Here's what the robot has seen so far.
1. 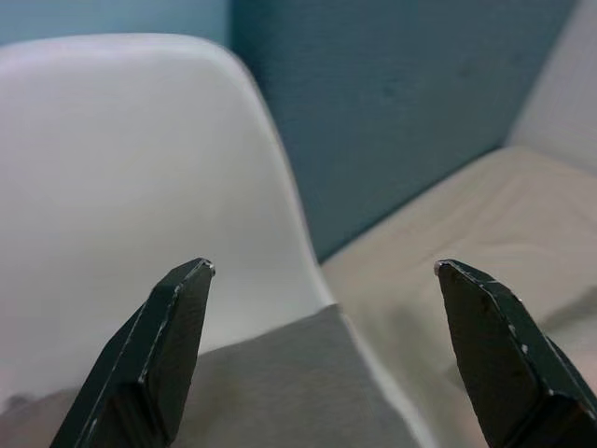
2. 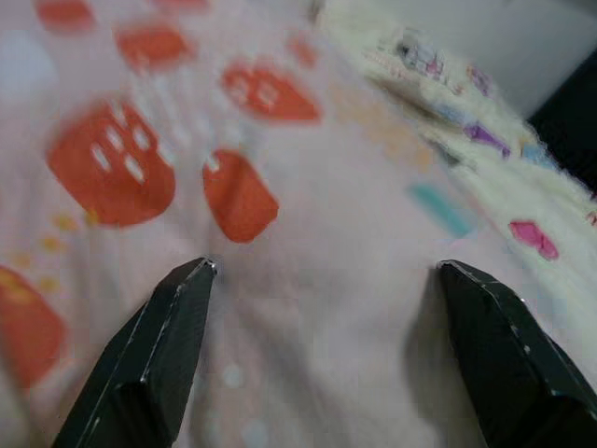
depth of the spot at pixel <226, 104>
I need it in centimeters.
It's about 13.3 centimetres away.

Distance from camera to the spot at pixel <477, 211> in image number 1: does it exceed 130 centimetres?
No

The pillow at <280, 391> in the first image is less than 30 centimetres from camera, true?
No

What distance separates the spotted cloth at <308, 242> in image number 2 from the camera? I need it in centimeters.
The camera is 10.9 centimetres from the spotted cloth at <308, 242> in image number 2.

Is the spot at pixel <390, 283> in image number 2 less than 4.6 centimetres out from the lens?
No

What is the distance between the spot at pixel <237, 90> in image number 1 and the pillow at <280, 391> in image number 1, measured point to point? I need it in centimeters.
Close to 31.4 centimetres.

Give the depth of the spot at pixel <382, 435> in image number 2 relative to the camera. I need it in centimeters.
Looks like 8.5 centimetres.

